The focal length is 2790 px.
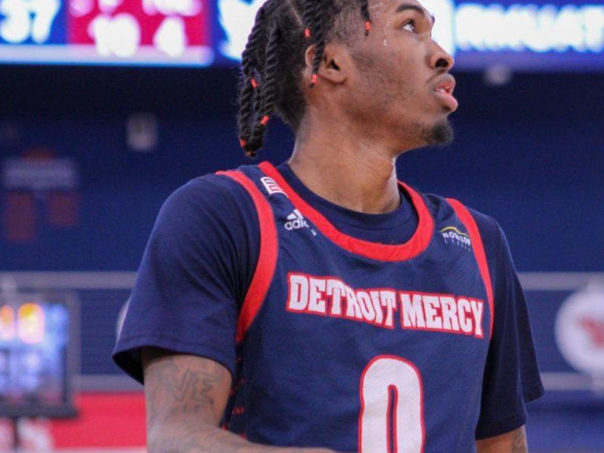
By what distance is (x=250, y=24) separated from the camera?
19929 mm

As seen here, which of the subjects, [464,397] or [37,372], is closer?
[464,397]

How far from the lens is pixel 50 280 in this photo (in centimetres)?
2071

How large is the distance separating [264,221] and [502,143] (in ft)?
66.2

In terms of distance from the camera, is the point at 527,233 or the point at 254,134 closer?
the point at 254,134

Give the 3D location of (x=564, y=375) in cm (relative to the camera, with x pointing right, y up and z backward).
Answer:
(196, -111, -2080)

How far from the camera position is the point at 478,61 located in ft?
68.3

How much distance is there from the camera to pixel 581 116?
24238 millimetres

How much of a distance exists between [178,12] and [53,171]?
2.79 meters

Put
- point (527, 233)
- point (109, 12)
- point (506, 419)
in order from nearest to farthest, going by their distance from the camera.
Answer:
point (506, 419)
point (109, 12)
point (527, 233)

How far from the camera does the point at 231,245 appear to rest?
12.7 ft

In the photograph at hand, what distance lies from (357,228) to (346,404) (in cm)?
40

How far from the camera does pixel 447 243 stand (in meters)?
4.35

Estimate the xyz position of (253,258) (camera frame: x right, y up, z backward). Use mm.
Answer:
(-68, -45, -3904)

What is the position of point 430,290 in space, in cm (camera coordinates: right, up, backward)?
(19, -9, -415)

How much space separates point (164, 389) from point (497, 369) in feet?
3.11

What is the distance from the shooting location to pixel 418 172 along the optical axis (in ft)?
77.4

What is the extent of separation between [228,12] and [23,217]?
3060 millimetres

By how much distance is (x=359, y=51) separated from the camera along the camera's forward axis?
14.6 ft

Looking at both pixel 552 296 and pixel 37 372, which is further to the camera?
pixel 552 296

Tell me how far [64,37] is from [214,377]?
638 inches

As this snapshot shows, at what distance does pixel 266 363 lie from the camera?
3.85m

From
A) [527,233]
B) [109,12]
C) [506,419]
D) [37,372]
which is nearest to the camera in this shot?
[506,419]
